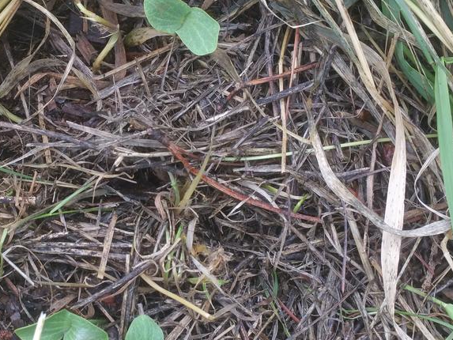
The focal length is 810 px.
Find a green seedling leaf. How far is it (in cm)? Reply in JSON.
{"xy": [67, 332], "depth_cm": 56.3}
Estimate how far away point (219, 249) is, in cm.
60.5
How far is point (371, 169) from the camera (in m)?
0.61
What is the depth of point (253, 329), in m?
0.60
